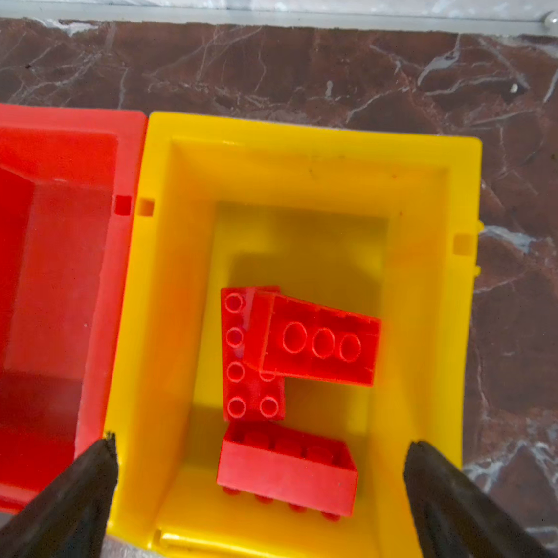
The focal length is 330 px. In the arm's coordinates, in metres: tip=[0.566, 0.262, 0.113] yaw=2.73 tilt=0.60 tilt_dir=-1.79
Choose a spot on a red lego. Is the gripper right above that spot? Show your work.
Red lego: at (279, 463)
Spot straight below the gripper: (270, 393)
Error right in the image ≈ 0.005 m
Error up in the image ≈ -0.026 m
Image right, in the arm's axes = (cos(yaw), sin(yaw)) = (cos(2.73), sin(2.73)) = (-0.916, 0.400)
Image up, in the arm's axes = (-sin(yaw), cos(yaw)) = (-0.400, -0.916)
Move = error right × image right + error up × image up = 0.005 × (-0.916, 0.400) + (-0.026) × (-0.400, -0.916) = (0.006, 0.026) m
Goal = tip + move = (0.566, 0.262) + (0.006, 0.026) = (0.572, 0.288) m
Distance to move = √(0.006² + 0.026²) = 0.027 m
Lined up (within 0.02 m)? 0.027 ≥ 0.02, so no
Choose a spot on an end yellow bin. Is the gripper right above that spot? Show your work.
End yellow bin: at (335, 214)
Spot straight below the gripper: (270, 393)
Error right in the image ≈ 0.036 m
Error up in the image ≈ 0.089 m
Image right, in the arm's axes = (cos(yaw), sin(yaw)) = (cos(2.73), sin(2.73)) = (-0.916, 0.400)
Image up, in the arm's axes = (-sin(yaw), cos(yaw)) = (-0.400, -0.916)
Move = error right × image right + error up × image up = 0.036 × (-0.916, 0.400) + 0.089 × (-0.400, -0.916) = (-0.069, -0.067) m
Goal = tip + move = (0.566, 0.262) + (-0.069, -0.067) = (0.497, 0.195) m
Distance to move = √((-0.069)² + (-0.067)²) = 0.096 m
Lined up (within 0.02 m)? 0.096 ≥ 0.02, so no
